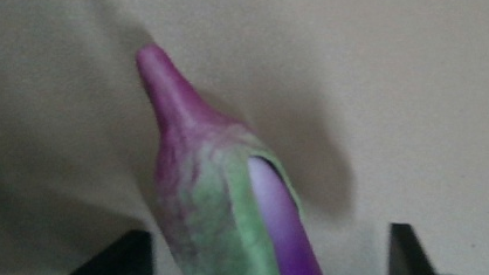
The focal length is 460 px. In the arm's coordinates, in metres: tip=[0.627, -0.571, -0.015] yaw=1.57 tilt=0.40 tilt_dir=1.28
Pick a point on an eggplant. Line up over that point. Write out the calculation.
Eggplant: at (271, 268)
Where the gripper would land: (269, 257)
Gap right in the picture ≈ -0.013 m
Gap up in the picture ≈ 0.024 m (as if seen from straight overhead; perspective puts the point's pixel below the landing spot)
Picture right, in the arm's axes = (cos(yaw), sin(yaw)) = (cos(1.57), sin(1.57)) = (0.001, 1.000)
Picture up, in the arm's axes = (-sin(yaw), cos(yaw)) = (-1.000, 0.001)
Move = gap right × picture right + gap up × picture up = -0.013 × (0.001, 1.000) + 0.024 × (-1.000, 0.001) = (-0.024, -0.013) m
New position = tip + move = (0.627, -0.571) + (-0.024, -0.013) = (0.603, -0.584) m
Distance to move = √((-0.024)² + (-0.013)²) = 0.027 m
Already lined up (within 0.02 m)? 0.027 ≥ 0.02, so no
